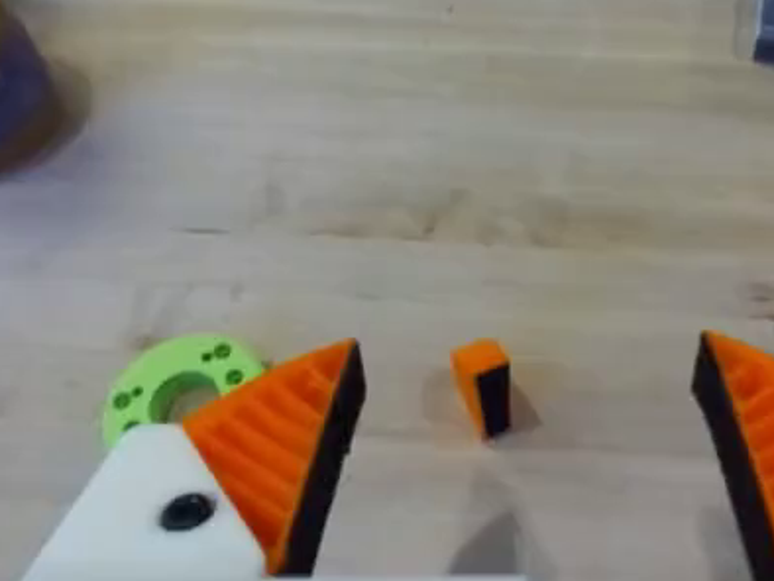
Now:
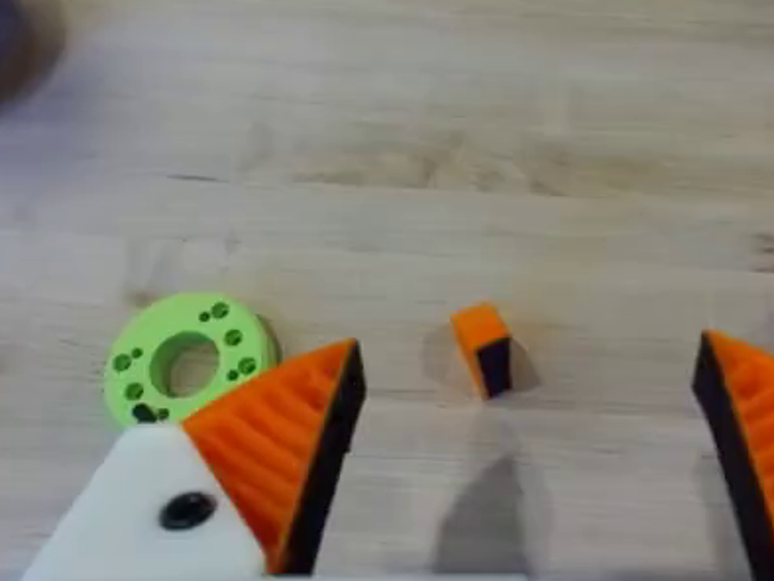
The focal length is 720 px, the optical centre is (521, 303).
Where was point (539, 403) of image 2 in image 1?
[538, 443]
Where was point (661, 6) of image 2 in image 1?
[650, 81]
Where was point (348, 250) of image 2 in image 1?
[351, 297]
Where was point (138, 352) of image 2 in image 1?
[138, 390]
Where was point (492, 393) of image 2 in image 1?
[491, 433]
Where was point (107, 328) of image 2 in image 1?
[108, 370]
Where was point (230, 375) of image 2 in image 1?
hidden
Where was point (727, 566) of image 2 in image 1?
out of view
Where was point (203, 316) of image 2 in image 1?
[205, 357]
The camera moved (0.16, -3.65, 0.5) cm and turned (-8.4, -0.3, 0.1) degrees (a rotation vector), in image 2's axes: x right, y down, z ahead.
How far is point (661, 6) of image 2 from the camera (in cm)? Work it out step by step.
In image 1: (650, 81)
Lens distortion: small
Without the rotation = (650, 81) rotated by (8.4, 0.3, -0.1) degrees = (661, -42)
Shift in y = -42 - 6 = -48 px
Pixels from centre = -42 - 303 = -345 px
Depth = (focal length · move down - pixels from centre · move ahead) / shift = (720 · (-3.65) - (-345) · 0.5) / (-48) = (-2628 - (-172.5)) / (-48) = -2455.5 / (-48) = 51.2 cm
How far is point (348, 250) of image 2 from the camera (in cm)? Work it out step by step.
In image 1: (351, 297)
Lens distortion: small
Without the rotation = (351, 297) rotated by (8.4, 0.3, -0.1) degrees = (353, 191)
Shift in y = 191 - 250 = -59 px
Pixels from centre = 191 - 303 = -112 px
Depth = (focal length · move down - pixels from centre · move ahead) / shift = (720 · (-3.65) - (-112) · 0.5) / (-59) = (-2628 - (-56)) / (-59) = -2572 / (-59) = 43.6 cm
